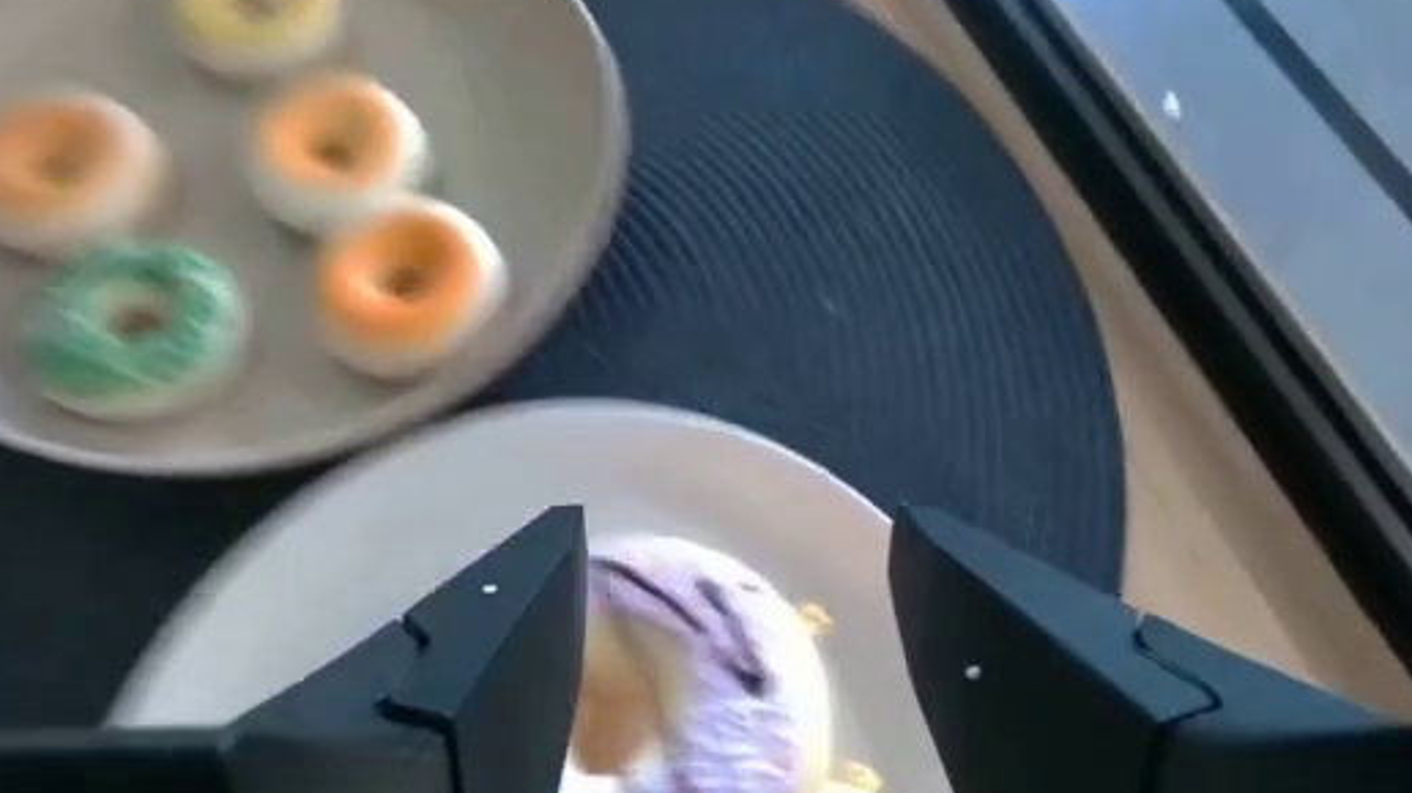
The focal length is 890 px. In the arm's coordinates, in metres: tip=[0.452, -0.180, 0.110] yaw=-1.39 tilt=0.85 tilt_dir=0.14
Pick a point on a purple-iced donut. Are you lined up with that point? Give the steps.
Purple-iced donut: at (696, 687)
Where the gripper would land if it went straight down: (713, 642)
Error right in the image ~ -0.004 m
Error up in the image ~ -0.008 m
Image right, in the arm's axes = (cos(yaw), sin(yaw)) = (cos(-1.39), sin(-1.39)) = (0.180, -0.984)
Image up, in the arm's axes = (-sin(yaw), cos(yaw)) = (0.984, 0.180)
Move = error right * image right + error up * image up = -0.004 * (0.180, -0.984) + (-0.008) * (0.984, 0.180) = (-0.009, 0.002) m
Goal = tip + move = (0.452, -0.180) + (-0.009, 0.002) = (0.443, -0.178) m
Length of the move = sqrt((-0.009)**2 + 0.002**2) = 0.009 m
Lined up (within 0.02 m)? 0.009 < 0.02, so yes
